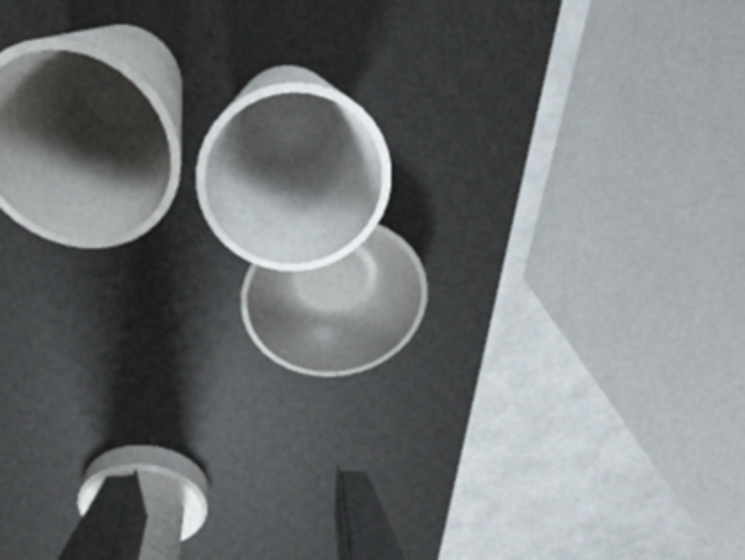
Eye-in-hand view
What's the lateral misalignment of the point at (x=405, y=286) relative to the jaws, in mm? 77 right
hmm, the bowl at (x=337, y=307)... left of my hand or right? right
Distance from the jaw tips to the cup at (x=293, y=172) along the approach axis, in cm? 21.2
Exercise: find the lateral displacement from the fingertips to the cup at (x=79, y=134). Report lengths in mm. 80 left
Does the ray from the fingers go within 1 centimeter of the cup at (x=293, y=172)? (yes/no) No.
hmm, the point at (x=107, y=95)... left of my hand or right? left
